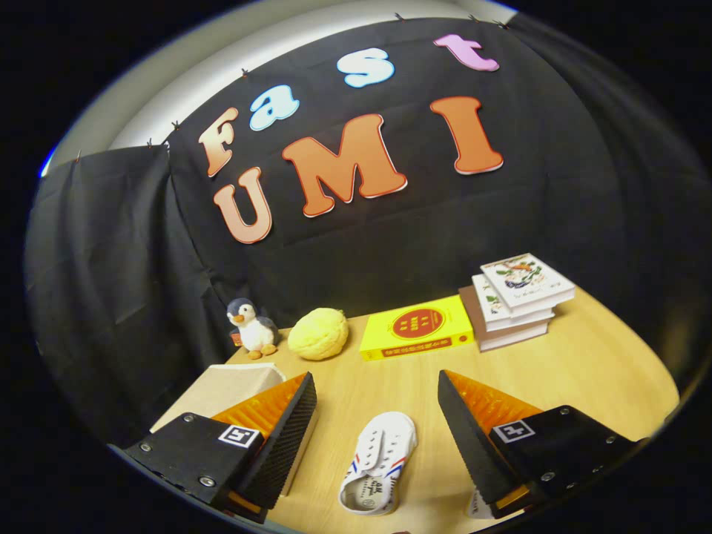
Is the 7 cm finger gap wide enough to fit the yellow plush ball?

no

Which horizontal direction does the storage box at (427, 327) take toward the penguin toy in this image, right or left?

left

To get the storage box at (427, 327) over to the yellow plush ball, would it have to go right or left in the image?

left

